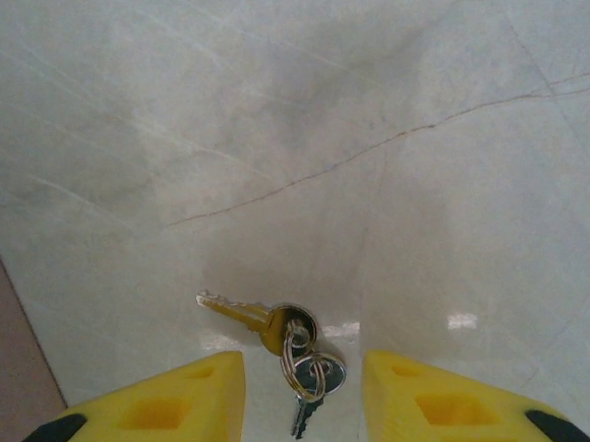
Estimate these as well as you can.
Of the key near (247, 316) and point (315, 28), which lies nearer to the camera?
point (315, 28)
